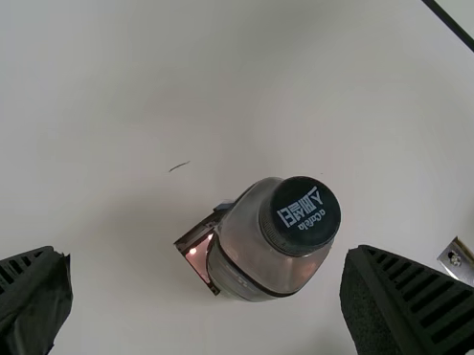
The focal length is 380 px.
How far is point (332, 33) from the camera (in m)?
0.44
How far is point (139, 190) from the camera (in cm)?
34.3
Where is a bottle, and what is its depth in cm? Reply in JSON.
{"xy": [273, 239], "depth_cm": 18.7}
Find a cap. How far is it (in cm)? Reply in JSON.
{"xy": [301, 212], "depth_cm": 18.4}
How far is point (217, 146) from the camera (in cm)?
37.0
